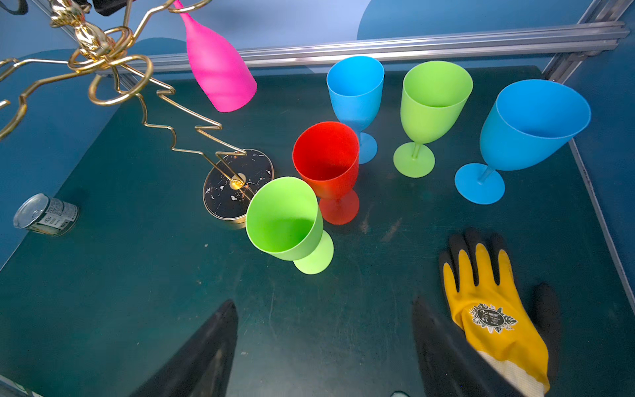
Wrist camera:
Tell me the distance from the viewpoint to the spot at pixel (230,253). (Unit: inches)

16.3 in

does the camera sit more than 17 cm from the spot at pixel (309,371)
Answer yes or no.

Yes

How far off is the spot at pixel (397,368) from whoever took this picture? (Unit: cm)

29.5 cm

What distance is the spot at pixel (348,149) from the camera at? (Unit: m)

0.309 m

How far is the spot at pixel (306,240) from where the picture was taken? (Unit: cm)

23.5 cm

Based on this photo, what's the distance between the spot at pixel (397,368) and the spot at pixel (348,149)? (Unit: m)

0.281 m

